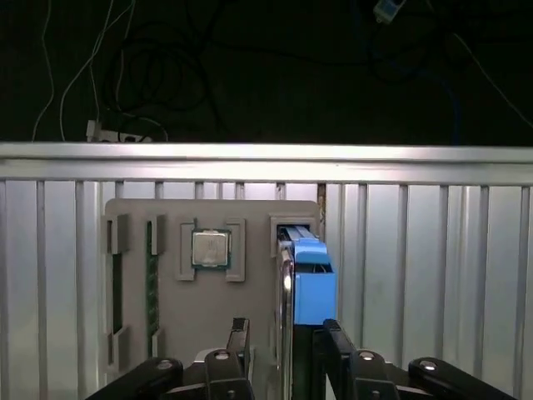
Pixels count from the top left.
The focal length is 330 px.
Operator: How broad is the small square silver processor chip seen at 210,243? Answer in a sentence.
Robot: A grasp on the small square silver processor chip seen at 210,243 requires a jaw opening of about 33 mm.
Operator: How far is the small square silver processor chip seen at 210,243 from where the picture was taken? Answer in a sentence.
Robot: The camera sees the small square silver processor chip seen at 210,243 at a depth of 304 mm.
